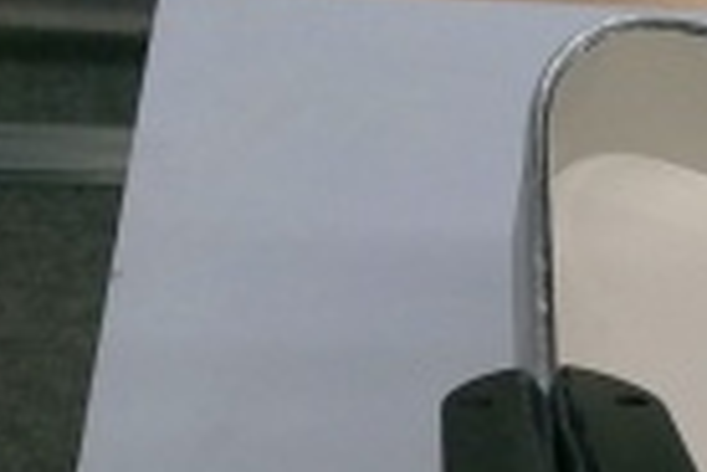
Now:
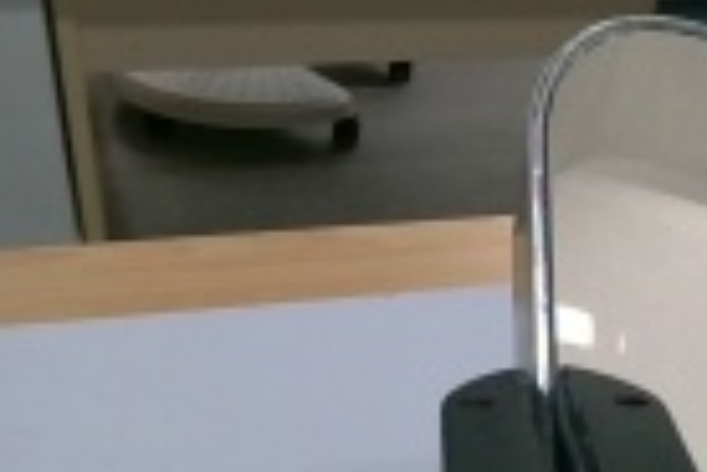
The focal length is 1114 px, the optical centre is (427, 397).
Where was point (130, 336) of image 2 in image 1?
[490, 23]
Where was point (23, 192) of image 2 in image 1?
out of view
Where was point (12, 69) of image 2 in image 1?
out of view
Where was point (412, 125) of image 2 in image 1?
out of view
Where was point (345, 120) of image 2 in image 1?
out of view
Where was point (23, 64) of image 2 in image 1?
out of view
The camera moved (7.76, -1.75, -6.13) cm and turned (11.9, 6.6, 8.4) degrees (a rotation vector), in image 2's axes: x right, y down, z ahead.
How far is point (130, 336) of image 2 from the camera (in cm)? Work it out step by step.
In image 1: (490, 23)
Lens distortion: small
Corrected for the turn = (490, 23) rotated by (-11.9, -6.6, -8.4) degrees = (325, 270)
Parallax in x = 325 - 130 = 195 px
Pixels from centre = 325 - 427 = -102 px
Depth = (focal length · move right - pixels from centre · move ahead) / parallax = (1114 · 7.76 - (-102) · (-6.13)) / 195 = (8644.64 - 625.26) / 195 = 8019.38 / 195 = 41.1 cm
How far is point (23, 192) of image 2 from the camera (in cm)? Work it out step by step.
In image 1: out of view, so can't triangulate
Depth by eye ≈ 138.5 cm
